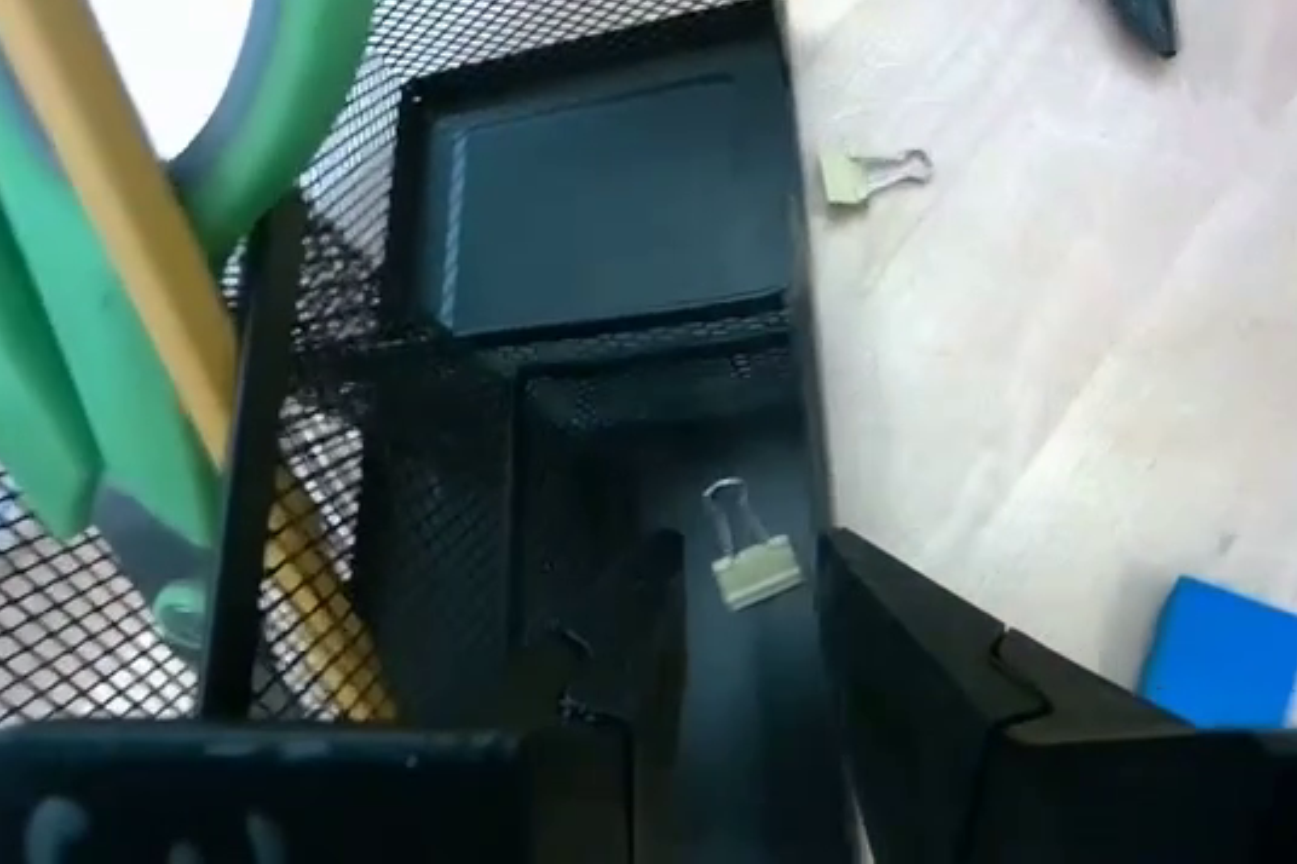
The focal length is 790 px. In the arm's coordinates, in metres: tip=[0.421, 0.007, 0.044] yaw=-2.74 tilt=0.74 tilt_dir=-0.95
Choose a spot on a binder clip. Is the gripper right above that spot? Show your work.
Binder clip: at (753, 569)
Going straight down, the gripper lands at: (762, 620)
Gap right in the image: about 0.000 m
Gap up in the image: about 0.010 m
Image right, in the arm's axes = (cos(yaw), sin(yaw)) = (cos(-2.74), sin(-2.74)) = (-0.920, -0.391)
Image up, in the arm's axes = (-sin(yaw), cos(yaw)) = (0.391, -0.920)
Move = gap right * image right + gap up * image up = 0.000 * (-0.920, -0.391) + 0.010 * (0.391, -0.920) = (0.004, -0.009) m
Target = tip + move = (0.421, 0.007) + (0.004, -0.009) = (0.425, -0.002) m
Length of the move = sqrt(0.004^2 + (-0.009)^2) = 0.010 m
Lined up (within 0.02 m)? 0.010 < 0.02, so yes
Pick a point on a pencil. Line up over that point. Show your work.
Pencil: at (146, 281)
Going straight down, the gripper lands at: (762, 620)
Gap right in the image: about -0.048 m
Gap up in the image: about 0.018 m
Image right, in the arm's axes = (cos(yaw), sin(yaw)) = (cos(-2.74), sin(-2.74)) = (-0.920, -0.391)
Image up, in the arm's axes = (-sin(yaw), cos(yaw)) = (0.391, -0.920)
Move = gap right * image right + gap up * image up = -0.048 * (-0.920, -0.391) + 0.018 * (0.391, -0.920) = (0.051, 0.002) m
Target = tip + move = (0.421, 0.007) + (0.051, 0.002) = (0.472, 0.009) m
Length of the move = sqrt(0.051^2 + 0.002^2) = 0.051 m
Lined up before the move (within 0.02 m)? 0.051 >= 0.02, so no
